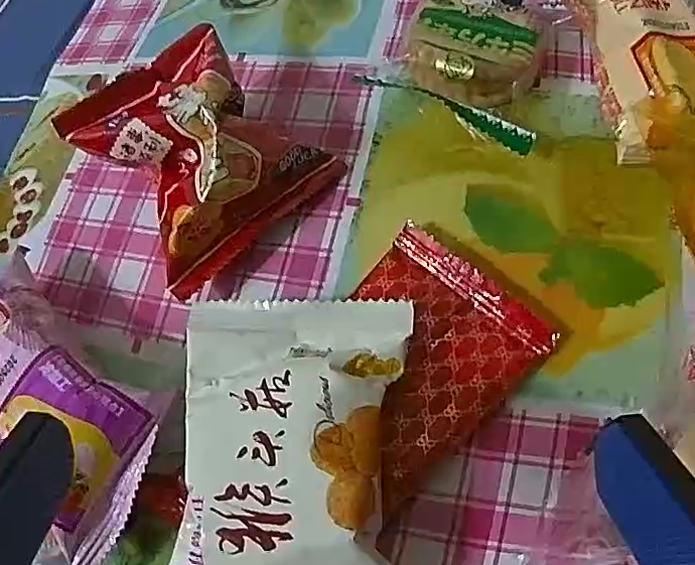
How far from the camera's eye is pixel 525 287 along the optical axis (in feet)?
0.613

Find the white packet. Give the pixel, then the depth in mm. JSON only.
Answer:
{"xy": [288, 456], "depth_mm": 150}

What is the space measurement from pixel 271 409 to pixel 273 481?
19 millimetres

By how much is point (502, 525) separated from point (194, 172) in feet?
0.462

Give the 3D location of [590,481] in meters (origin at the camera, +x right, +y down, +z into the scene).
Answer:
(0.069, 0.057, 0.159)

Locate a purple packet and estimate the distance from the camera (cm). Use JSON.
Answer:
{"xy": [42, 397], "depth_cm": 16.3}

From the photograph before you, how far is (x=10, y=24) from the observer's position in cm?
30.3

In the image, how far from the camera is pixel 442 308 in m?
0.181

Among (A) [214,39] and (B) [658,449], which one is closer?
(B) [658,449]

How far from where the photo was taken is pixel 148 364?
20.1 cm

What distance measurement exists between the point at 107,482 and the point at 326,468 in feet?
0.220

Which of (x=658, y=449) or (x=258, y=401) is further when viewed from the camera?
(x=258, y=401)

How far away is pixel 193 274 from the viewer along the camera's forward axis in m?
0.196

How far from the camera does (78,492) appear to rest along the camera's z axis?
0.521 feet

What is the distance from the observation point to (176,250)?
7.52 inches

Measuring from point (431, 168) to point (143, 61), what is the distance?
0.145 metres

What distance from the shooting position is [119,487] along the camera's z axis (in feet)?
0.540

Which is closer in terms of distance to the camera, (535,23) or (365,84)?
(535,23)

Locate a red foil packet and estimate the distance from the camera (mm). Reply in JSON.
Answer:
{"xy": [459, 357], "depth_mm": 173}

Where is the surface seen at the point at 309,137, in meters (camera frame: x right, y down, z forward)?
(-0.014, -0.054, 0.224)
